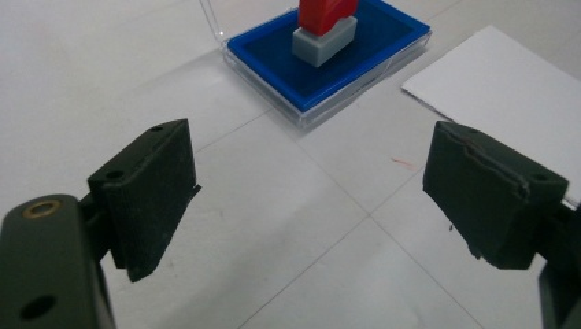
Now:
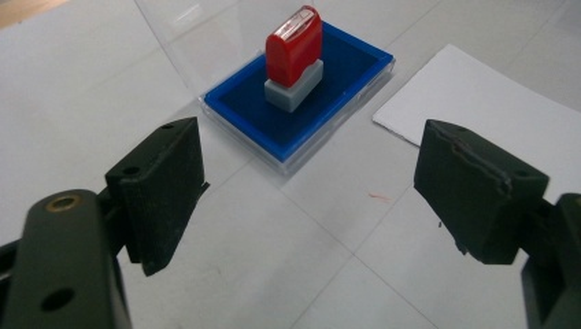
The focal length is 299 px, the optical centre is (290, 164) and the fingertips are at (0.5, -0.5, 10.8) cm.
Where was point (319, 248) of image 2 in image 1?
[333, 205]
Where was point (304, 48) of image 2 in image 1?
[340, 1]
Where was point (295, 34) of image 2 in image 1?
out of view
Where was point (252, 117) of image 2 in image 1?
[276, 66]
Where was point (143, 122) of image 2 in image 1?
[160, 63]
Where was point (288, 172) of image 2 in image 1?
[307, 126]
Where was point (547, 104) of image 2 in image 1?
out of view
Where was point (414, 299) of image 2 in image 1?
[432, 268]
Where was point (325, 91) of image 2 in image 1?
[355, 51]
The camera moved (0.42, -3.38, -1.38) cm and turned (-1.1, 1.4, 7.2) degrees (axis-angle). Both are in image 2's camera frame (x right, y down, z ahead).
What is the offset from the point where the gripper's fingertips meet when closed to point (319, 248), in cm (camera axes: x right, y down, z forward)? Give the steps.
In image 1: (333, 205)
Lens distortion: small
With the camera's turn undone = (333, 205) rotated by (1.1, -1.4, -7.2) degrees = (330, 194)
Shift in y = 194 - 248 = -54 px
Pixels from centre = 194 - 164 = 30 px
Depth = (focal length × move down - pixels from centre × move ahead) / shift = (299 × (-3.38) - 30 × (-1.38)) / (-54) = (-1010.62 - (-41.4)) / (-54) = -969.22 / (-54) = 17.9 cm
Right of the camera = (x - centre x) × depth / focal length = (319 - 290) × 17.9 / 299 = 1.7 cm
Down from the camera = (y - centre y) × depth / focal length = (248 - 164) × 17.9 / 299 = 5.0 cm
Offset = (right, down, depth) - fingertips = (1.7, 5.0, 17.9) - (0.5, -0.5, 10.8) = (1.2, 5.5, 7.1) cm
Would the fingertips close on that exact spot? no
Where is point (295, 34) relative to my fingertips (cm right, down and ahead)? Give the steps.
In image 1: out of view, so can't triangulate
Depth by eye ≈ 18.5 cm
Right of the camera = (x - centre x) × depth / focal length = (295 - 290) × 18.5 / 299 = 0.3 cm
Down from the camera = (y - centre y) × depth / focal length = (34 - 164) × 18.5 / 299 = -8.0 cm
Offset = (right, down, depth) - fingertips = (0.3, -8.0, 18.5) - (0.5, -0.5, 10.8) = (-0.2, -7.5, 7.7) cm
Would the fingertips close on that exact spot? no
